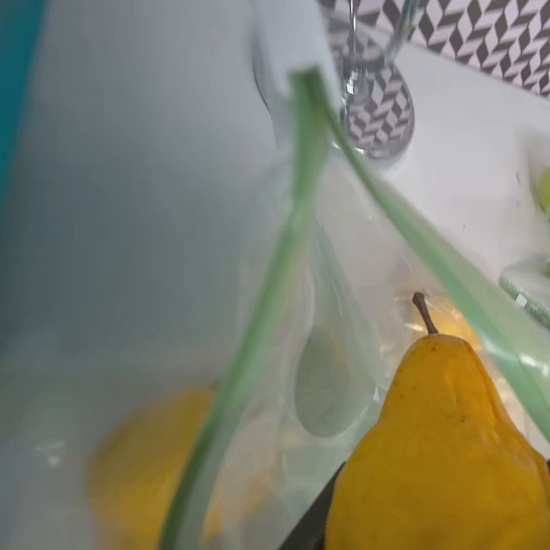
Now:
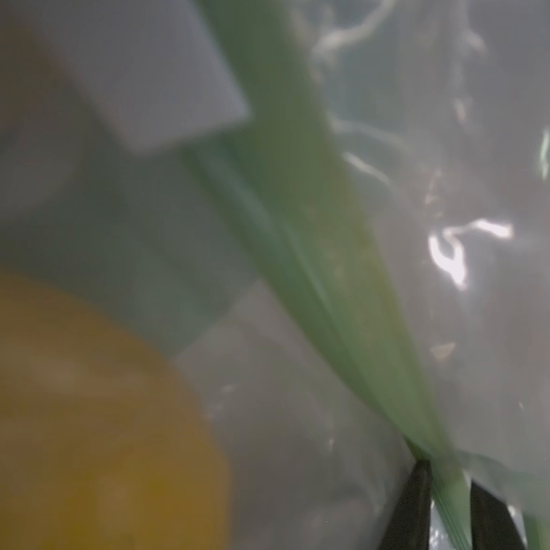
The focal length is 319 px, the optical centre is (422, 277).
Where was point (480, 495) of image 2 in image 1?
on the gripper
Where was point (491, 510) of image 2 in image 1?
on the gripper
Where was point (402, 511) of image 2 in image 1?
on the gripper
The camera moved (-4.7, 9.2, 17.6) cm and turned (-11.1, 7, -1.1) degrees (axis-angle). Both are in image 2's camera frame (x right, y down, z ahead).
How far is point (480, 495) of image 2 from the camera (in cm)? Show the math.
Same point in image 1: it moves with the camera, so can't triangulate
Estimated depth: about 7.5 cm
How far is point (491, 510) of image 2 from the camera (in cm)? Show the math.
Same point in image 1: it moves with the camera, so can't triangulate
Estimated depth: about 7.1 cm
